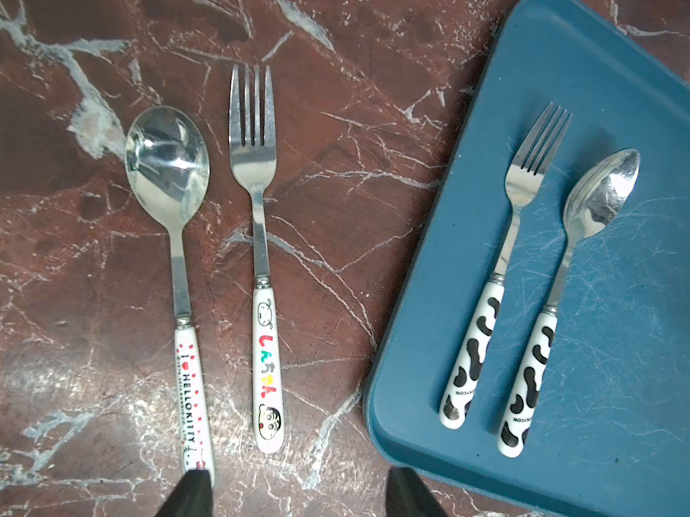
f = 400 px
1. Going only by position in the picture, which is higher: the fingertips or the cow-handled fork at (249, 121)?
the cow-handled fork at (249, 121)
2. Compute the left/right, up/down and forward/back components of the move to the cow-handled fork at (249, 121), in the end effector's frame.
24 millimetres to the left, 56 millimetres up, 141 millimetres forward
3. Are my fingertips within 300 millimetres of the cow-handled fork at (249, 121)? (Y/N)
Y
